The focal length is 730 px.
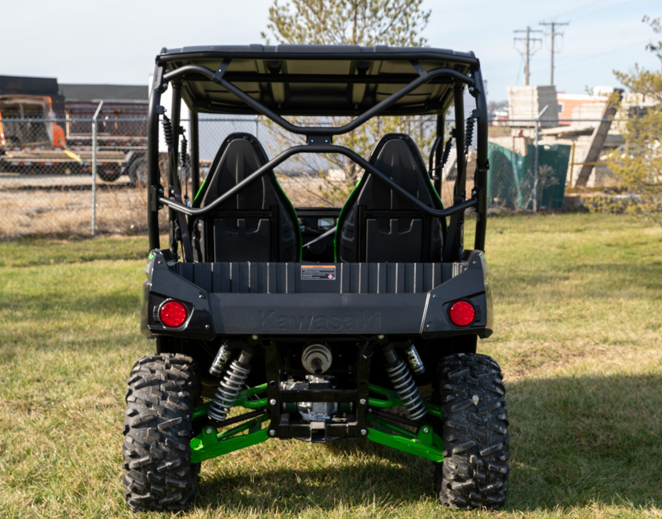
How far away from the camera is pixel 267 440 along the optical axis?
4.07 meters

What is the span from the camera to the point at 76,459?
3.63 metres

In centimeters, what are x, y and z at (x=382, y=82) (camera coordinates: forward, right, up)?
(396, 28, 96)

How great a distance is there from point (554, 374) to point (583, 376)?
0.62 feet

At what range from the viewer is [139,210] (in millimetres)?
12116

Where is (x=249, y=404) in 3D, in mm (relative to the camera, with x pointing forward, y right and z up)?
(3177, -351, -626)

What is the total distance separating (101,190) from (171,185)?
11.8 metres

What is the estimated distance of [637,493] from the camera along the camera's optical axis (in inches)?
131

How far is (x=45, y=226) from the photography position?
37.9 feet

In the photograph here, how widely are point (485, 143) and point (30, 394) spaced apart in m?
3.23

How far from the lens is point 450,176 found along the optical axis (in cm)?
1434

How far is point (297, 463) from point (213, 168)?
1536mm

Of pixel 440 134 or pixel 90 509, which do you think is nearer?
pixel 90 509

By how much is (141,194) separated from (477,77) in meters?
10.1

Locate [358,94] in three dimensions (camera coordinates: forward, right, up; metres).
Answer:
(4.33, 0.16, 0.98)

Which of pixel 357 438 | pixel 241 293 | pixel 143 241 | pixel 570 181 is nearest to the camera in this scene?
pixel 241 293

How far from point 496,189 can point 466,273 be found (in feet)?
42.2

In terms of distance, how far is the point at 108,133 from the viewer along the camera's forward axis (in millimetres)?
21731

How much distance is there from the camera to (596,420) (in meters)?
4.23

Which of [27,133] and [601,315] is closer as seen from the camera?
[601,315]

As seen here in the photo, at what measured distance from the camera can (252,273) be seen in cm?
301

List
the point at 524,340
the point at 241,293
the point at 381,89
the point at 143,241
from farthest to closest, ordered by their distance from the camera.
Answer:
the point at 143,241, the point at 524,340, the point at 381,89, the point at 241,293
